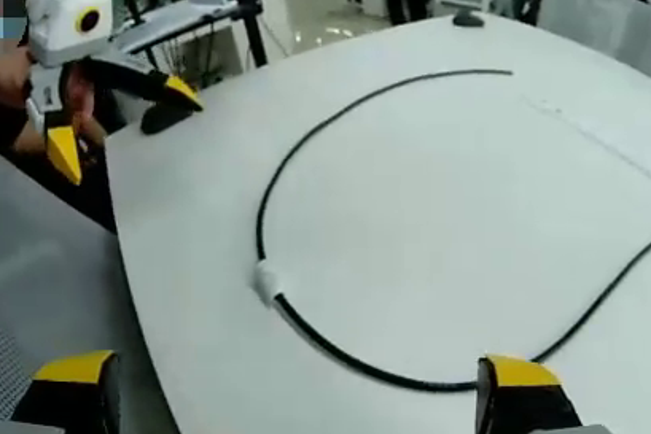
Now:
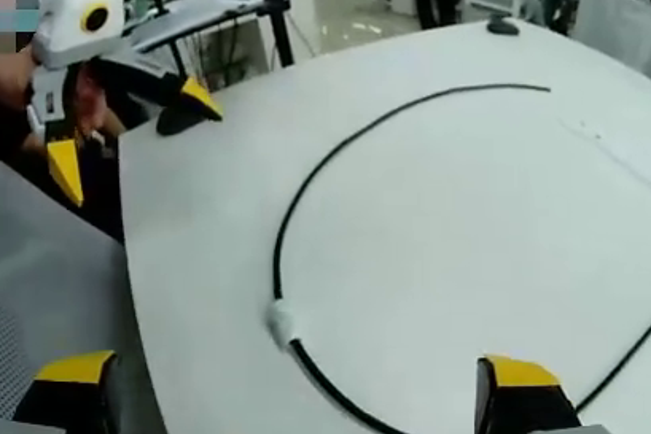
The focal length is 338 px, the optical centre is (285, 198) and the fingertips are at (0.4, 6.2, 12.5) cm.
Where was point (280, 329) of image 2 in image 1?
[265, 286]
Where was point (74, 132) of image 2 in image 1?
[72, 121]
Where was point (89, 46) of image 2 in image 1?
[82, 46]
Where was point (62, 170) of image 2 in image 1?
[63, 153]
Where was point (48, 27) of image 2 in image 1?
[45, 29]
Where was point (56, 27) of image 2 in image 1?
[53, 28]
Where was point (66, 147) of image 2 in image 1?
[65, 132]
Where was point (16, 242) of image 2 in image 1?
[14, 233]
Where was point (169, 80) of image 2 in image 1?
[154, 76]
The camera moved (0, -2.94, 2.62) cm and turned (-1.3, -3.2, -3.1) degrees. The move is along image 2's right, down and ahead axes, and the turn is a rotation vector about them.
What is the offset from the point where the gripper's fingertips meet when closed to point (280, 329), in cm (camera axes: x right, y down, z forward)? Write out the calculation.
Match in image 1: (265, 286)
Lens distortion: too large to triangulate
Depth ≈ 22.8 cm
Right of the camera ≈ -0.4 cm
Down from the camera ≈ 9.4 cm
From the fingertips = (right, down, depth) - fingertips = (-0.4, 9.4, 22.8) - (0.4, 6.2, 12.5) = (-0.8, 3.2, 10.3) cm
If I closed now, would that point be between the fingertips? no
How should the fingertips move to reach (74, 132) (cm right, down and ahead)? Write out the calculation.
Match in image 1: (72, 121)
Lens distortion: too large to triangulate
Depth ≈ 21.7 cm
Right of the camera ≈ -16.1 cm
Down from the camera ≈ -5.0 cm
From the fingertips = (right, down, depth) - fingertips = (-16.1, -5.0, 21.7) - (0.4, 6.2, 12.5) = (-16.5, -11.2, 9.2) cm
If I closed now, would that point be between the fingertips? no
